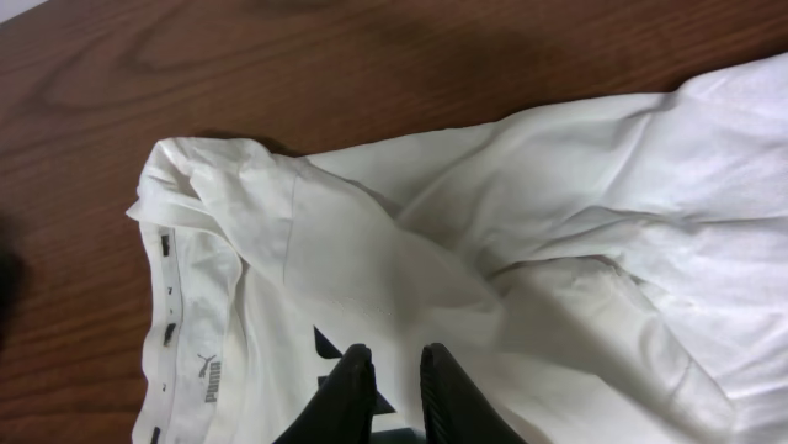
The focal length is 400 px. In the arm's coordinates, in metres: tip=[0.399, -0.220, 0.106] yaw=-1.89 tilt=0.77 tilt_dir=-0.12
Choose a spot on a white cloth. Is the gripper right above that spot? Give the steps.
White cloth: pixel (557, 239)
Going straight down, the gripper lands at: (435, 353)
Gap right in the image: about 0.062 m
Gap up in the image: about 0.055 m
Image right, in the arm's axes = (cos(yaw), sin(yaw)) = (cos(-1.89), sin(-1.89)) = (-0.314, -0.949)
Image up, in the arm's axes = (-sin(yaw), cos(yaw)) = (0.949, -0.314)
Move = gap right * image right + gap up * image up = 0.062 * (-0.314, -0.949) + 0.055 * (0.949, -0.314) = (0.033, -0.076) m
Target = tip + move = (0.399, -0.220) + (0.033, -0.076) = (0.432, -0.296) m
Distance to move = sqrt(0.033^2 + (-0.076)^2) = 0.083 m
Lined up (within 0.02 m)? 0.083 >= 0.02, so no
